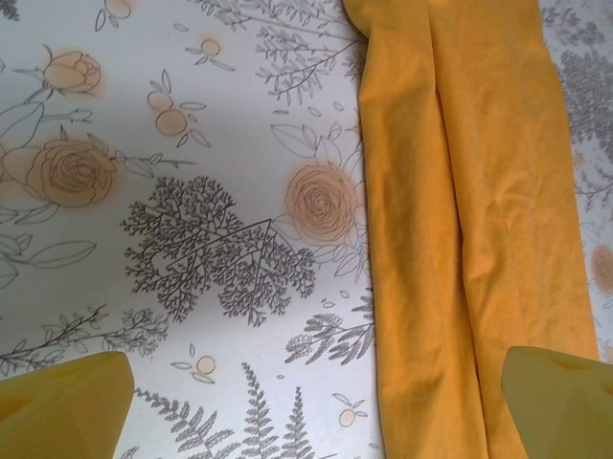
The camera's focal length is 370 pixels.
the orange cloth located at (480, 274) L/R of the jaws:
Right
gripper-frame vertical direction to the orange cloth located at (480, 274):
Down
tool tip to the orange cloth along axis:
4.2 inches
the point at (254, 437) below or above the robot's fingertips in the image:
Below
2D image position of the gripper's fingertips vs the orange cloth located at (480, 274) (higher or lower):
Lower
